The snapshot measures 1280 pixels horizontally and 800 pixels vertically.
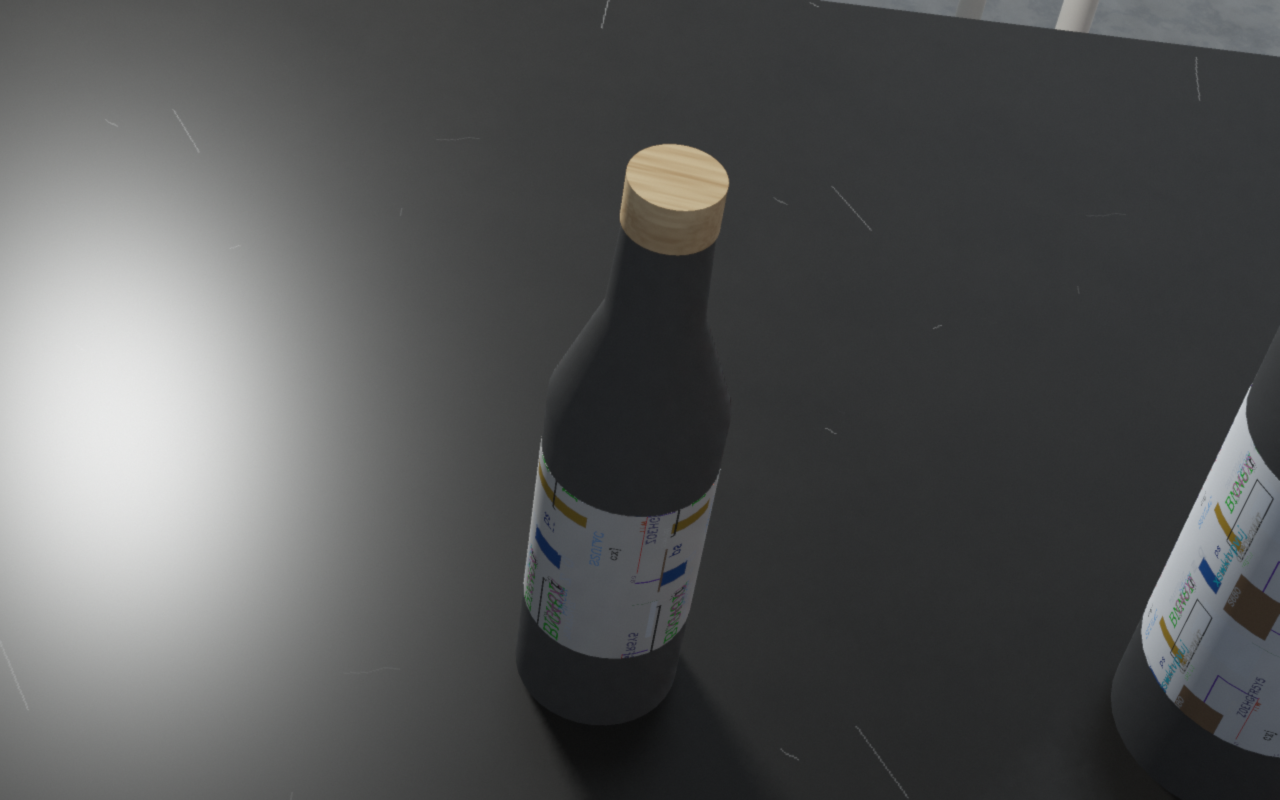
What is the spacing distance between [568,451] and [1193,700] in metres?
0.243

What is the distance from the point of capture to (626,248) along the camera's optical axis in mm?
597

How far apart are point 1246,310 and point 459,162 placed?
37.1cm

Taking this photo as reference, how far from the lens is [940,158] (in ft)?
3.241

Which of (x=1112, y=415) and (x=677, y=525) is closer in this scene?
(x=677, y=525)

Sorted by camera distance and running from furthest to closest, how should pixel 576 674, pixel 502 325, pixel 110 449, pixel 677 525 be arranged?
1. pixel 502 325
2. pixel 110 449
3. pixel 576 674
4. pixel 677 525

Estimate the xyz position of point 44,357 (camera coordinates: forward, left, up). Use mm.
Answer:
(825, 243, 17)

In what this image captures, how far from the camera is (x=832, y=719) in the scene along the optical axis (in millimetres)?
744

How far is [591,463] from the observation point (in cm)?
63.6

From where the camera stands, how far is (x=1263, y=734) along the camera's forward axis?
69.9 cm

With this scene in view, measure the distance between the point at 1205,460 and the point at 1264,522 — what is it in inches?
8.58

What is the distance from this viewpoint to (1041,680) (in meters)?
0.769

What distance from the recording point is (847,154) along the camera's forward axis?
98.1 cm

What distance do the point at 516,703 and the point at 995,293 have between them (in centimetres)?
32.2

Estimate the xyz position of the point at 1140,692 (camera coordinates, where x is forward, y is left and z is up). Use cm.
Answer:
(73.6, -18.2, -10.6)

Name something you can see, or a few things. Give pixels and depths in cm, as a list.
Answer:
- bottle [630, 458]: 63.1 cm

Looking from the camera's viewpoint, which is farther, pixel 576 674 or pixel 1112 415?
pixel 1112 415

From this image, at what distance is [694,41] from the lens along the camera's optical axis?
3.385 ft
